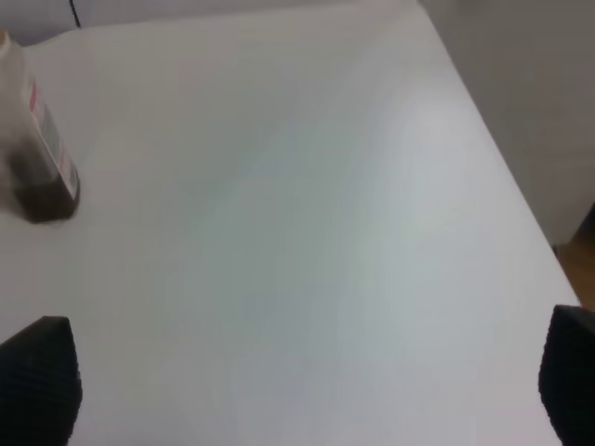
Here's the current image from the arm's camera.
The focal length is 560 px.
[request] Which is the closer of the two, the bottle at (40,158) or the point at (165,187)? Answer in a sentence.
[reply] Pretty sure it's the bottle at (40,158).
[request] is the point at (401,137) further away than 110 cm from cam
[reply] No
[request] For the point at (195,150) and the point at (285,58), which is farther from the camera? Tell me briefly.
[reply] Farther: the point at (285,58)
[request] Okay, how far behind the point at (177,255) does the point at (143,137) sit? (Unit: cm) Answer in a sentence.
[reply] I'd say 8.4 cm.
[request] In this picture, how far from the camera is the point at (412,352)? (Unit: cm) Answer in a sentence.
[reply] It's roughly 38.3 cm from the lens.
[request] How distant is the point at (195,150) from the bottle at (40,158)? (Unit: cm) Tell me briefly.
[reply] Best guess: 13.5 cm.
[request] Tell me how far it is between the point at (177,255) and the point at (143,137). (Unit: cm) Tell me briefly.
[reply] roughly 14.2 cm
